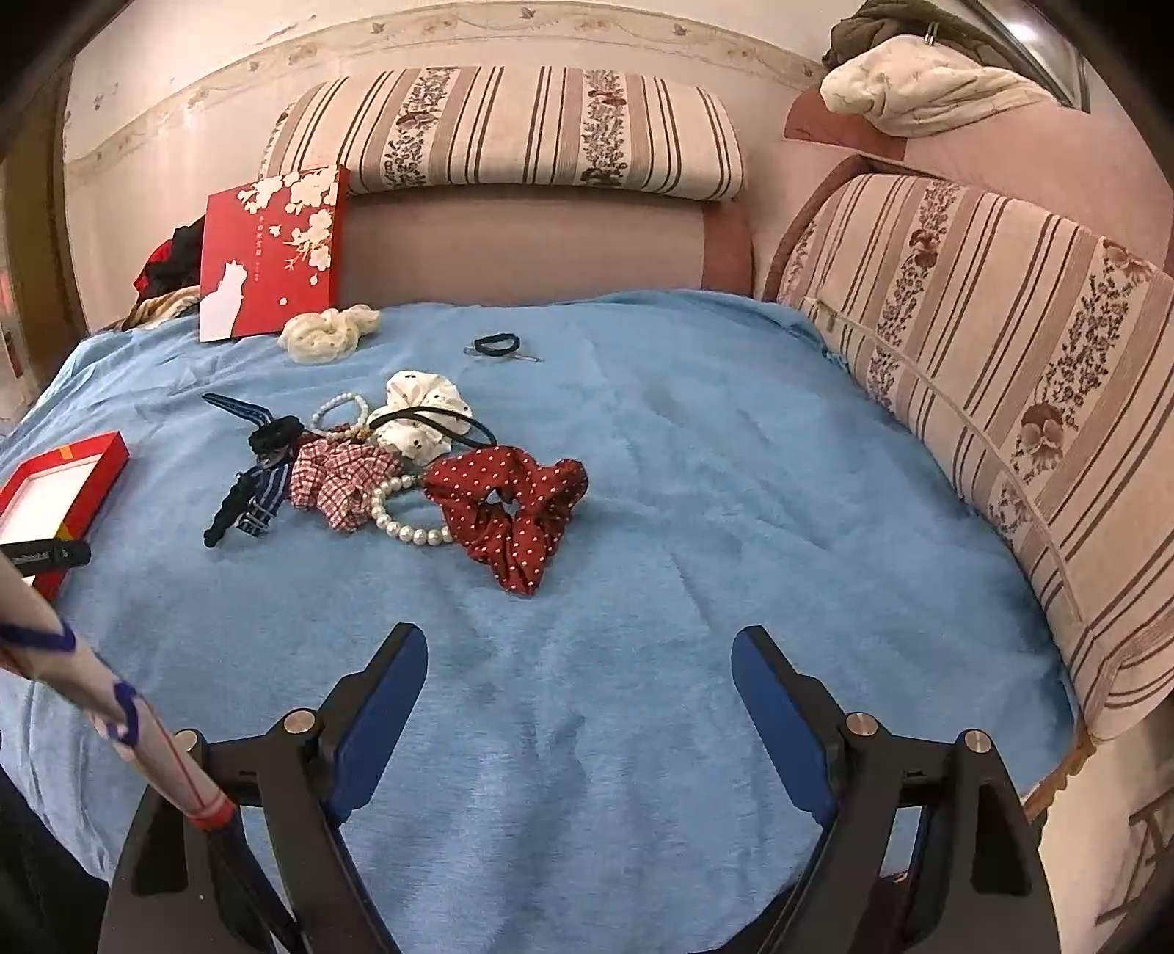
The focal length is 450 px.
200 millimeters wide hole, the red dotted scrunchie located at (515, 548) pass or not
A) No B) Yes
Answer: B
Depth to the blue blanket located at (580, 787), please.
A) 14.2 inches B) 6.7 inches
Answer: B
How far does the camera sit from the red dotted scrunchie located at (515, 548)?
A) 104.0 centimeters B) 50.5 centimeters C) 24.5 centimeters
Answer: C
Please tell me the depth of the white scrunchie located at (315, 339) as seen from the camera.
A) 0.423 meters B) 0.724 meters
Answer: A
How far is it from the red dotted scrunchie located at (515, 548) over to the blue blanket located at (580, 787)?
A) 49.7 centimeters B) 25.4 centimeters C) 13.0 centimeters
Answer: C
